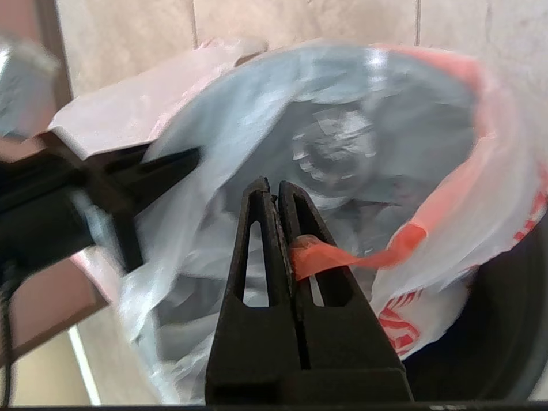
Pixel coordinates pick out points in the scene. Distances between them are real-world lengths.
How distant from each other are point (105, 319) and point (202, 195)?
710mm

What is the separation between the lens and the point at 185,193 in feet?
0.821

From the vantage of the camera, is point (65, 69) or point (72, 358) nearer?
point (65, 69)

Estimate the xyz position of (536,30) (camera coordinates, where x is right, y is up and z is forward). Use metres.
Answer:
(0.255, 0.171, 0.379)

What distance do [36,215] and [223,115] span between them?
0.404 feet

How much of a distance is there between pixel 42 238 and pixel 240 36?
41.9 centimetres

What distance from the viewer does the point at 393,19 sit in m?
0.449

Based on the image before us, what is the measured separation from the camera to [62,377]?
2.949 ft

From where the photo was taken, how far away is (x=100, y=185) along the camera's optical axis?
8.36 inches

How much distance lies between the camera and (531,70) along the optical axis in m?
0.388

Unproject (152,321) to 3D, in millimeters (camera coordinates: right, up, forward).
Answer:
(-73, -69, 216)

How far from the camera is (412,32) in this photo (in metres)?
0.435

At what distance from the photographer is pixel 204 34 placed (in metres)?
0.549

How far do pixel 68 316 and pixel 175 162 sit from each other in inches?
24.64

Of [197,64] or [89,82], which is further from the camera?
[89,82]

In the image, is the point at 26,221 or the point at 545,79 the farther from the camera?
the point at 545,79

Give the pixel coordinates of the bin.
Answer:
[511, 320]

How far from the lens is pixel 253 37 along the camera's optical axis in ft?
1.697
